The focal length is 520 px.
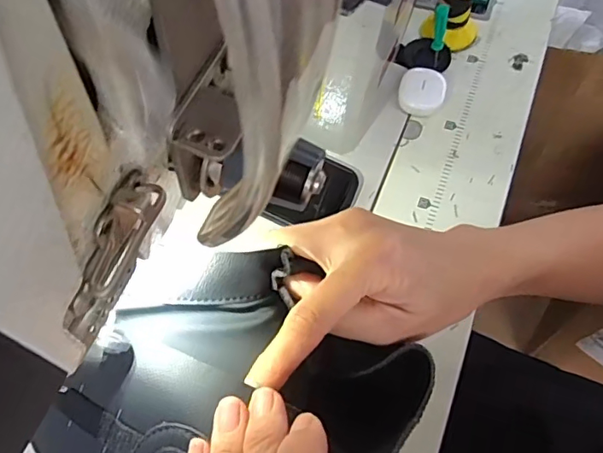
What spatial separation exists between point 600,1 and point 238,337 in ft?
3.663

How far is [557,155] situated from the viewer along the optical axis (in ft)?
2.661

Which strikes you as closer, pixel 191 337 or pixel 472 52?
pixel 191 337

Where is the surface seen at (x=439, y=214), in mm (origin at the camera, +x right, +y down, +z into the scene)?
(128, -11, 482)

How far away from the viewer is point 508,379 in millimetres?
531

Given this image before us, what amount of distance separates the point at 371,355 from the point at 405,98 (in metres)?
0.342

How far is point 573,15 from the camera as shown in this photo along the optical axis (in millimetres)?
870

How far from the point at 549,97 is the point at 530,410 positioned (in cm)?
41.8

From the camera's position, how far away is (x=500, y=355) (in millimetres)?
556

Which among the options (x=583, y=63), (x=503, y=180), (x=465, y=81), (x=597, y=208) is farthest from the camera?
(x=583, y=63)

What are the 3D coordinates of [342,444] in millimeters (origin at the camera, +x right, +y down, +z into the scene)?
(19, 101, 241)

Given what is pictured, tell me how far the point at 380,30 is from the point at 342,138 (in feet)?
0.461

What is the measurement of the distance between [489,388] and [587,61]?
1.385 feet

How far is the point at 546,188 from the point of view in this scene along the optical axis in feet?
2.930

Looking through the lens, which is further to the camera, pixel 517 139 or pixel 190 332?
pixel 517 139

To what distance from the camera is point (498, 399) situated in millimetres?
527

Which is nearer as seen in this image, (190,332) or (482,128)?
(190,332)

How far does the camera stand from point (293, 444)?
189 mm

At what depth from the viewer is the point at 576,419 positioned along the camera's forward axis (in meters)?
0.510

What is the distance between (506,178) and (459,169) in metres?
0.043

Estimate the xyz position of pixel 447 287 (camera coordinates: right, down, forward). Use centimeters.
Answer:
(7.1, 3.0, 25.5)

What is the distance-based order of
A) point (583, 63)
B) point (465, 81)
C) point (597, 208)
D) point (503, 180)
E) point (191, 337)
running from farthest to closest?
1. point (583, 63)
2. point (465, 81)
3. point (503, 180)
4. point (597, 208)
5. point (191, 337)

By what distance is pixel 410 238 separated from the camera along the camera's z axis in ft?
0.845
